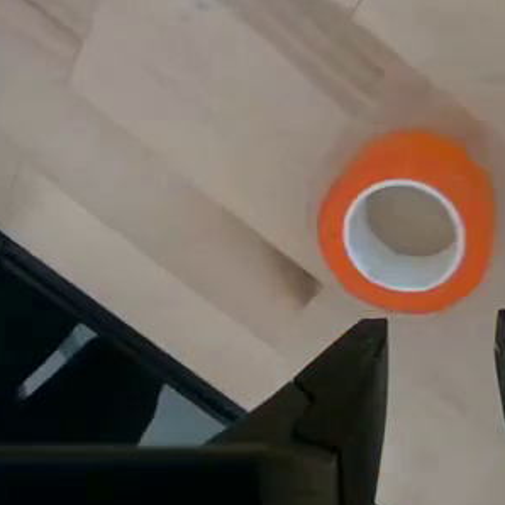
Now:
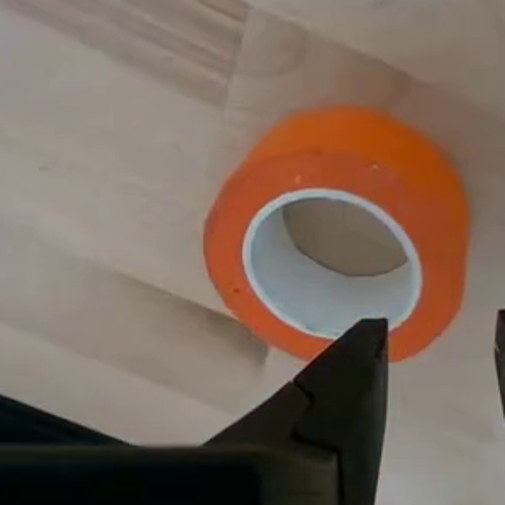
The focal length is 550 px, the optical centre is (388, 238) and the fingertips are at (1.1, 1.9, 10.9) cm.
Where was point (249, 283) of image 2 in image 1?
[347, 233]
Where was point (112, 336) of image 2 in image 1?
[196, 258]
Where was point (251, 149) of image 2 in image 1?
[367, 149]
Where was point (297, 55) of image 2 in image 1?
[417, 94]
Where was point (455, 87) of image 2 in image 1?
out of view
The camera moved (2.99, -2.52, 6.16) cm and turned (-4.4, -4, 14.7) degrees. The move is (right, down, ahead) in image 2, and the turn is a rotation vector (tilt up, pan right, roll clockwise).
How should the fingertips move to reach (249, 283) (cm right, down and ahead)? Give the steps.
Match in image 1: (347, 233)
Lens distortion: small
Corrected for the turn = (347, 233) rotated by (4.4, 4, -14.7) degrees = (380, 197)
Parallax in x = 380 − 249 = 131 px
Pixels from centre = 380 − 388 = -8 px
Depth = (focal length × move right − pixels from centre × move ahead) ÷ parallax = (550 × 2.99 − (-8) × 6.16) ÷ 131 = (1644.5 − (-49.28)) ÷ 131 = 1693.78 ÷ 131 = 12.9 cm
Right of the camera = (x − centre x) × depth ÷ focal length = (249 − 388) × 12.9 ÷ 550 = -3.3 cm
Down from the camera = (y − centre y) × depth ÷ focal length = (283 − 238) × 12.9 ÷ 550 = 1.1 cm
From the fingertips = (right, down, depth) − fingertips = (-3.3, 1.1, 12.9) − (1.1, 1.9, 10.9) = (-4.4, -0.8, 2.0) cm
Between the fingers? no
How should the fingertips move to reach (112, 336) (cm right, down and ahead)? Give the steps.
Match in image 1: (196, 258)
Lens distortion: small
Corrected for the turn = (196, 258) rotated by (4.4, 4, -14.7) degrees = (244, 258)
Parallax in x = 244 − 112 = 132 px
Pixels from centre = 244 − 388 = -144 px
Depth = (focal length × move right − pixels from centre × move ahead) ÷ parallax = (550 × 2.99 − (-144) × 6.16) ÷ 132 = (1644.5 − (-887.04)) ÷ 132 = 2531.54 ÷ 132 = 19.2 cm
Right of the camera = (x − centre x) × depth ÷ focal length = (112 − 388) × 19.2 ÷ 550 = -9.6 cm
Down from the camera = (y − centre y) × depth ÷ focal length = (336 − 238) × 19.2 ÷ 550 = 3.4 cm
From the fingertips = (right, down, depth) − fingertips = (-9.6, 3.4, 19.2) − (1.1, 1.9, 10.9) = (-10.7, 1.5, 8.3) cm
Between the fingers? no
